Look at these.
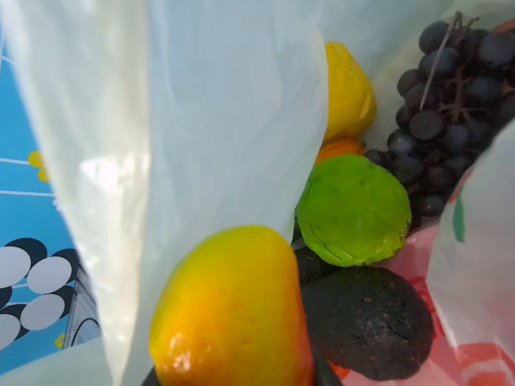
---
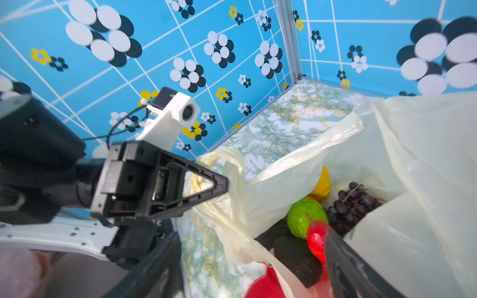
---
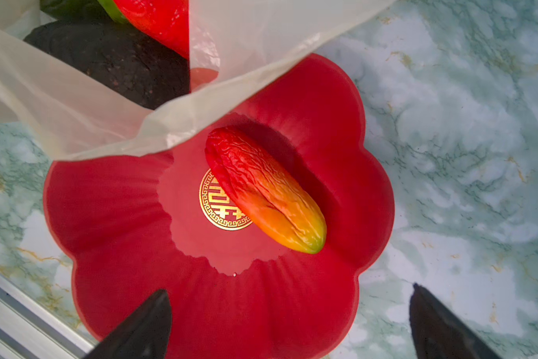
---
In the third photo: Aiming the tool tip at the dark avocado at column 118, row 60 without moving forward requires 10 cm left and 6 cm up.
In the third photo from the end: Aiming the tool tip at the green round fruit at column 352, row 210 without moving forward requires 7 cm right and 1 cm up.
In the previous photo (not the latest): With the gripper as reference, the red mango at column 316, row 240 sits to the right.
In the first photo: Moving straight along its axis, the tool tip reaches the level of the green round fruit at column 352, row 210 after 9 cm.
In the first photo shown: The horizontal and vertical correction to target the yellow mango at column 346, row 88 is 8 cm right and 7 cm up.
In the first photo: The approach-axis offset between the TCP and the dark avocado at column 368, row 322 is 5 cm.
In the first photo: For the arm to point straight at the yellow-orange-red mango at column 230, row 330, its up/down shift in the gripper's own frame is 3 cm up.
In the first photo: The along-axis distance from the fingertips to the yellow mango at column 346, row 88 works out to 15 cm.
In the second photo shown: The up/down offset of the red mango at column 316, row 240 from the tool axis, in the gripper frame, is 14 cm down.
